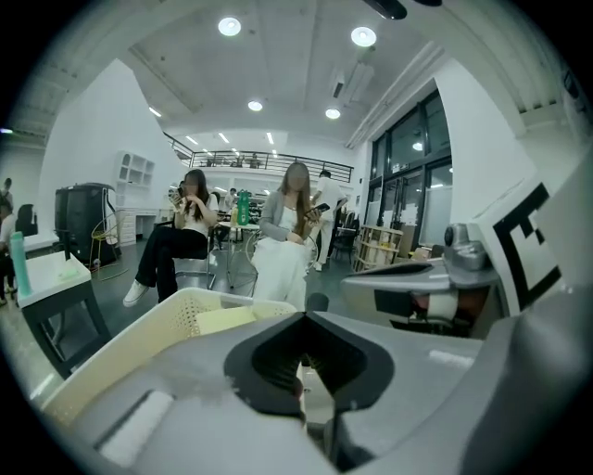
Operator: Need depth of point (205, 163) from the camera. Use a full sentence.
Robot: Along the camera's viewing axis, point (205, 163) is 4.87 meters out.
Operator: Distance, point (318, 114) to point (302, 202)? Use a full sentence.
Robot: Measured in 3D, the distance from point (318, 114) to point (302, 202) is 5.43 meters.
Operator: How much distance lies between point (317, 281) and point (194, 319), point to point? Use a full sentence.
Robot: In the real scene, point (317, 281) and point (194, 319) are separated by 1.75 meters, point to point.
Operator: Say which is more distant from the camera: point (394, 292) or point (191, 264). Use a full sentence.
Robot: Comparing how far point (394, 292) and point (191, 264) are from the camera, the farther is point (191, 264).
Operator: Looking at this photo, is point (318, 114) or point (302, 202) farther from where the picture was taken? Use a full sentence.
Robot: Checking point (318, 114) against point (302, 202), the farther from the camera turns out to be point (318, 114).
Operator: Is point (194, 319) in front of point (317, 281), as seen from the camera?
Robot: Yes.
